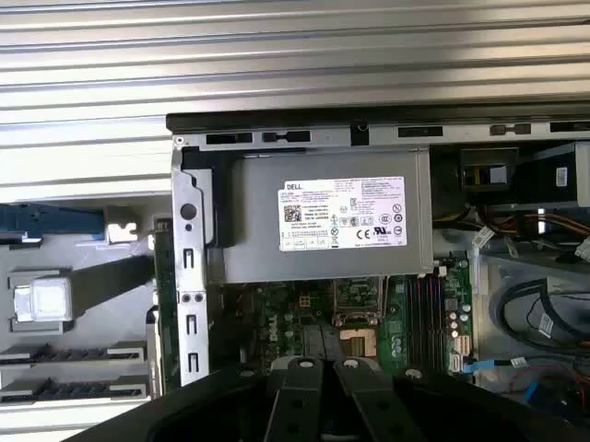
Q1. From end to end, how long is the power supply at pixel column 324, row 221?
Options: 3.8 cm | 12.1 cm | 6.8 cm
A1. 12.1 cm

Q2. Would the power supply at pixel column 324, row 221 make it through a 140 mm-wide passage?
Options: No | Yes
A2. Yes

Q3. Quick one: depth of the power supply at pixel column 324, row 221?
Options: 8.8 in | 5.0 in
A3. 8.8 in

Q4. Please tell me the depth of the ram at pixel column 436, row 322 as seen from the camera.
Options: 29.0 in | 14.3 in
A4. 14.3 in

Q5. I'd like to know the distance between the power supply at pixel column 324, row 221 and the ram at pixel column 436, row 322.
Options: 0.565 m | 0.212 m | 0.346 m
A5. 0.212 m

